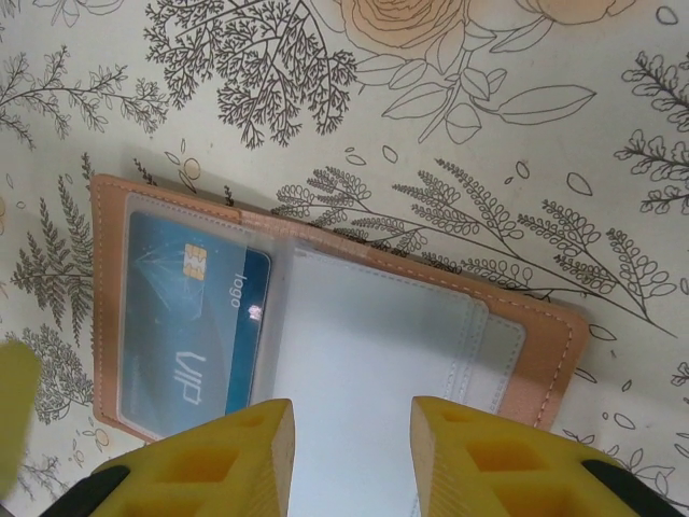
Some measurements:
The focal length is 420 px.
> Which side edge of the image is the brown cover @ (x=556, y=331) close to, right or left?
(1) right (2) left
(1)
> Would you need to subtract from the blue credit card @ (x=197, y=284)'s x-coordinate to reach the centre's x?
(1) no (2) yes
(1)
